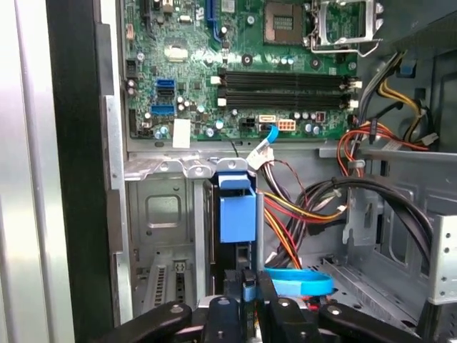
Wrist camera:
How long is the blue latch at [238, 207] please in inches? Answer: approximately 1.6 in
Give your best guess for how wide the blue latch at [238, 207] is. Answer in inches. Answer: approximately 0.8 in
Give the depth of the motherboard relative to the camera. Answer in inches. Answer: approximately 11.2 in
Estimate how far the blue latch at [238, 207] lies from the motherboard at [229, 66] in the physical scene. Answer in inches. Answer: approximately 7.1 in
Find the distance between the blue latch at [238, 207] and the camera. Answer in inches. Answer: approximately 6.3 in
